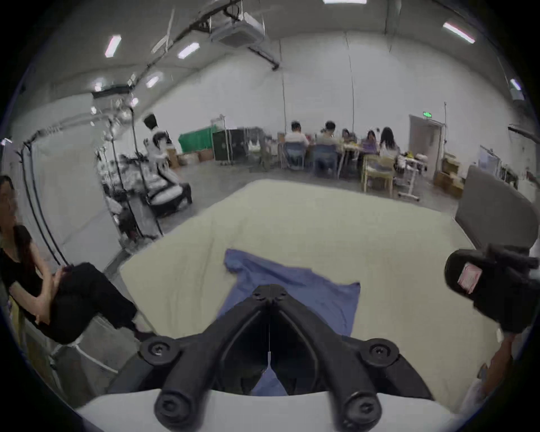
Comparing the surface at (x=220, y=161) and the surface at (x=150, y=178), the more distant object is the surface at (x=220, y=161).
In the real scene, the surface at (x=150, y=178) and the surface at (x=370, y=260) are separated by 3471 mm, point to point.
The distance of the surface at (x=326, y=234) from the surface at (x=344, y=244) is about 104 mm.
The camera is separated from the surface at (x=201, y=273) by 563 mm.
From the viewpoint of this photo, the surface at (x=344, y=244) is 672 mm away.
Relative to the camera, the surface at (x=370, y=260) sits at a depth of 567 mm.
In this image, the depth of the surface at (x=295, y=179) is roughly 3384 mm.
